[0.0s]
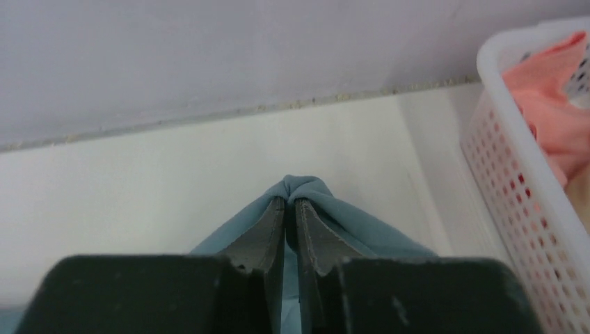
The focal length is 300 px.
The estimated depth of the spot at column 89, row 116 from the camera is 29 cm.
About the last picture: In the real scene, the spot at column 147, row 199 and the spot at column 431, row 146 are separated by 28 cm, point to point.
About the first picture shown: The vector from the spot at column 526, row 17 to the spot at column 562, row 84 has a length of 8 cm.
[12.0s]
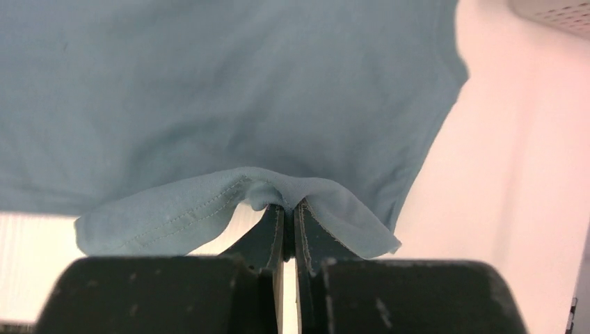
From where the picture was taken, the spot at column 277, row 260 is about 7 cm away.
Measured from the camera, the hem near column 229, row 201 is 21 cm away.
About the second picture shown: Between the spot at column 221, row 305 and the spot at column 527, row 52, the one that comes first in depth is the spot at column 221, row 305.
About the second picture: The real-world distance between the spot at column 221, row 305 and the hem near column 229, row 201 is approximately 18 cm.
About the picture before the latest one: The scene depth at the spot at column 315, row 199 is 14 cm.
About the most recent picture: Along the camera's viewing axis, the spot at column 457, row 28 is 30 cm out.
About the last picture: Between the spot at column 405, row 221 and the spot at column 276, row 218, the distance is 23 cm.
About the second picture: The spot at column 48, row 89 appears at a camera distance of 24 cm.
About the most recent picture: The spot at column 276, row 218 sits 11 cm from the camera.
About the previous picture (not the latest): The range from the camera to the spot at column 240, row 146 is 30 cm.
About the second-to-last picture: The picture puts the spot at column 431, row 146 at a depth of 30 cm.
